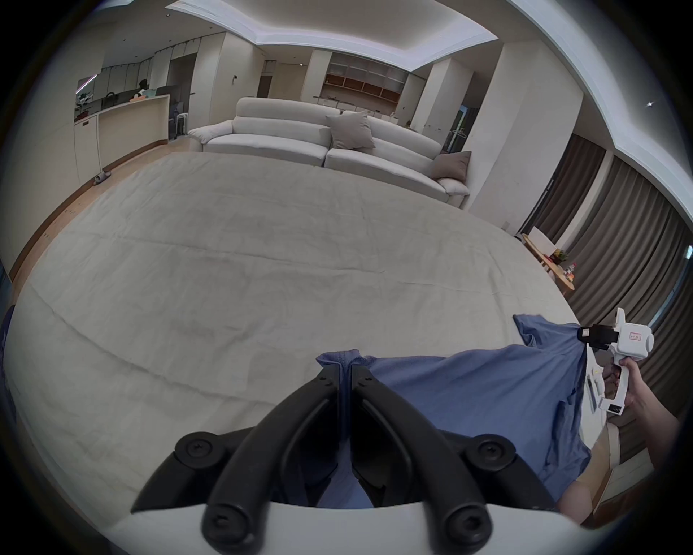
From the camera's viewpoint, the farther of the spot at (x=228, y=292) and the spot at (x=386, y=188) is the spot at (x=386, y=188).
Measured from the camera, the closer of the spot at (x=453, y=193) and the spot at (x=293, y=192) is the spot at (x=293, y=192).
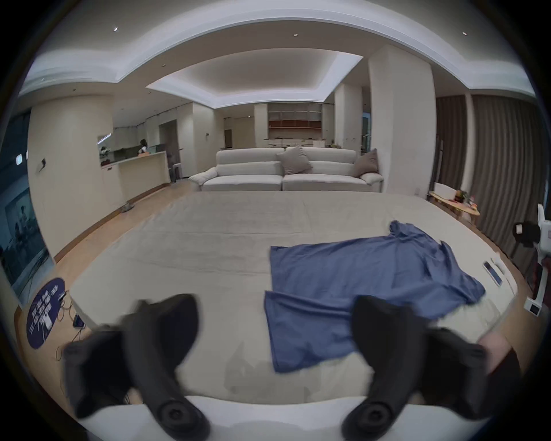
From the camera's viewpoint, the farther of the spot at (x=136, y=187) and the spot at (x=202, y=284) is the spot at (x=136, y=187).
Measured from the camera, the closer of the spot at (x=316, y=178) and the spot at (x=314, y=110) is the spot at (x=316, y=178).
